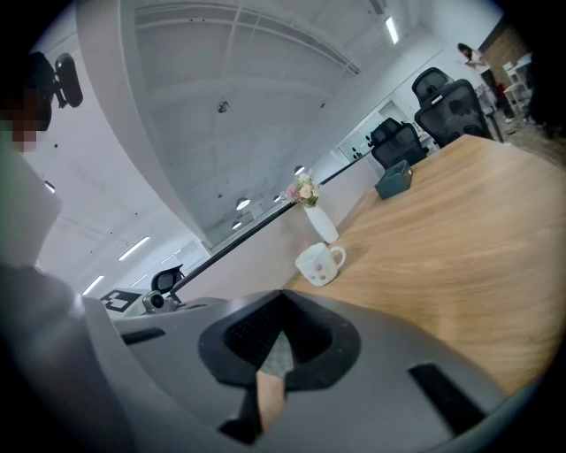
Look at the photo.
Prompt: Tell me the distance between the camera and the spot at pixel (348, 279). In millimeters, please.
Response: 283

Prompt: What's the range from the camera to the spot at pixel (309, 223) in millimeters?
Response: 627

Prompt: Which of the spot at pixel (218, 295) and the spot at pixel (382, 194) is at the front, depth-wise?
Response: spot at pixel (218, 295)

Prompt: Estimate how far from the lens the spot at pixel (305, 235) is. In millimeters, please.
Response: 599

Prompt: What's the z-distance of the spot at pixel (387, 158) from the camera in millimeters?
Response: 1093

